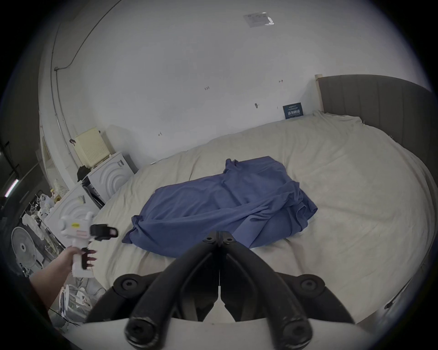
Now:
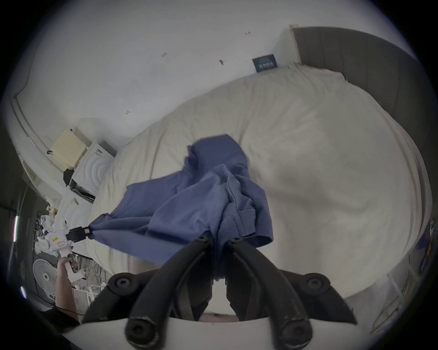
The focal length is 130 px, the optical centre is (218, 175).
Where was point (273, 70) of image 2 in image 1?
[300, 117]
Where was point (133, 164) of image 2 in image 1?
[160, 182]
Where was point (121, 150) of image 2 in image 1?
[144, 169]
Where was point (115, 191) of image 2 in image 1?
[133, 202]
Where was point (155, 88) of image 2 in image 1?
[192, 118]
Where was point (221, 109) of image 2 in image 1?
[259, 146]
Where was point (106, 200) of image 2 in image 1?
[119, 208]
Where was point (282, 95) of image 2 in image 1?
[313, 137]
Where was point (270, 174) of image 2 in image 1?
[316, 197]
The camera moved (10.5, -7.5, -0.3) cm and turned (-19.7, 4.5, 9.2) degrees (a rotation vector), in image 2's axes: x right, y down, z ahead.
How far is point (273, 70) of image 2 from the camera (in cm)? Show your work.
Same point in image 1: (300, 117)
Lens distortion: too large to triangulate
Depth by eye: about 65.4 cm
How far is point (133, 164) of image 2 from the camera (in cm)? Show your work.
Same point in image 1: (160, 182)
Lens distortion: too large to triangulate
Depth by eye: about 68.8 cm
